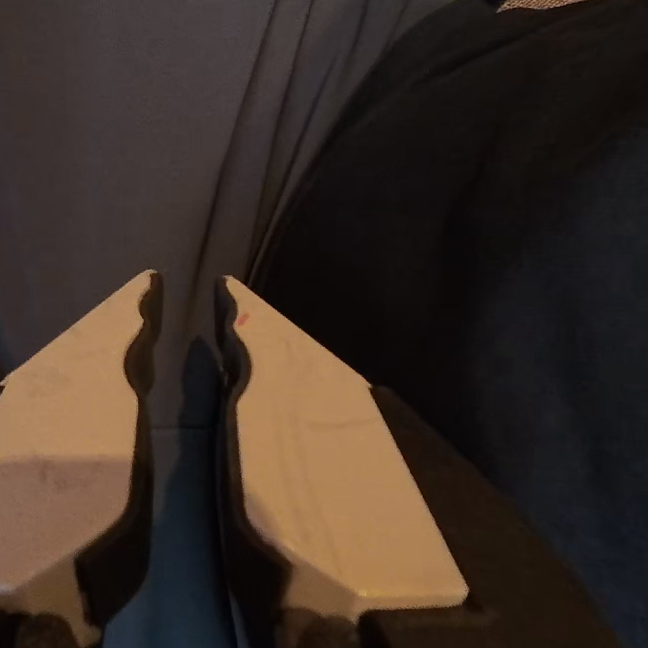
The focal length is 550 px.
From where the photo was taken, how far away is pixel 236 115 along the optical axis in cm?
20.6

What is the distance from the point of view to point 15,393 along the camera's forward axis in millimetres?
82

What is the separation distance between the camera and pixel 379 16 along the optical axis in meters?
0.245

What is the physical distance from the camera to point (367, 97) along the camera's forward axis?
0.754 ft

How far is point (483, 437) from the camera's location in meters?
0.145

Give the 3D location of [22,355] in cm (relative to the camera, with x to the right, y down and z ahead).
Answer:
(-10.3, 1.0, 16.9)

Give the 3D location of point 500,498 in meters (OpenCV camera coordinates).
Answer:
(0.022, 0.024, 0.083)

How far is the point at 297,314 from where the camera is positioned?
187 mm

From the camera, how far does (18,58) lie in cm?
18.0

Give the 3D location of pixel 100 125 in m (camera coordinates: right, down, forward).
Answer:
(-0.081, -0.073, 0.186)

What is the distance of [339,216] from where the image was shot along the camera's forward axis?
192 millimetres

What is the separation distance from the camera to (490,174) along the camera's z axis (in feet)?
0.557
